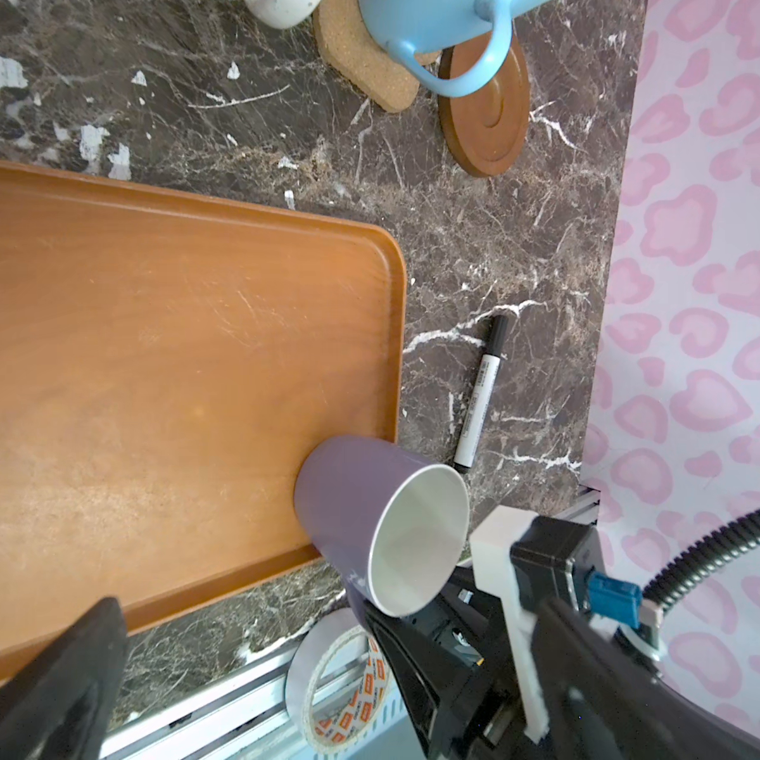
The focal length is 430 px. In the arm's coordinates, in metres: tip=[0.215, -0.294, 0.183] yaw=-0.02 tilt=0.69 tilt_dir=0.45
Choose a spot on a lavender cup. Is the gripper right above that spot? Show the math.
Lavender cup: at (351, 513)
Going straight down, the gripper lands at: (129, 434)
Error right in the picture: about 0.099 m
Error up in the picture: about -0.046 m
Picture right, in the arm's axes = (cos(yaw), sin(yaw)) = (cos(-0.02), sin(-0.02)) = (1.000, -0.020)
Picture up, in the arm's axes = (-sin(yaw), cos(yaw)) = (0.020, 1.000)
Move = error right * picture right + error up * picture up = 0.099 * (1.000, -0.020) + (-0.046) * (0.020, 1.000) = (0.098, -0.048) m
New position = tip + move = (0.215, -0.294) + (0.098, -0.048) = (0.313, -0.342) m
Distance to move = sqrt(0.098^2 + (-0.048)^2) = 0.109 m
Lined up (within 0.02 m)? 0.109 >= 0.02, so no
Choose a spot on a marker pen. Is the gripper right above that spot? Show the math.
Marker pen: at (479, 394)
Going straight down, the gripper lands at: (129, 434)
Error right in the picture: about 0.303 m
Error up in the picture: about -0.015 m (measured parallel to the ground, though from here the point appears above the landing spot)
Picture right, in the arm's axes = (cos(yaw), sin(yaw)) = (cos(-0.02), sin(-0.02)) = (1.000, -0.020)
Picture up, in the arm's axes = (-sin(yaw), cos(yaw)) = (0.020, 1.000)
Move = error right * picture right + error up * picture up = 0.303 * (1.000, -0.020) + (-0.015) * (0.020, 1.000) = (0.303, -0.021) m
New position = tip + move = (0.215, -0.294) + (0.303, -0.021) = (0.518, -0.315) m
Distance to move = sqrt(0.303^2 + (-0.021)^2) = 0.304 m
Lined up (within 0.02 m)? 0.304 >= 0.02, so no
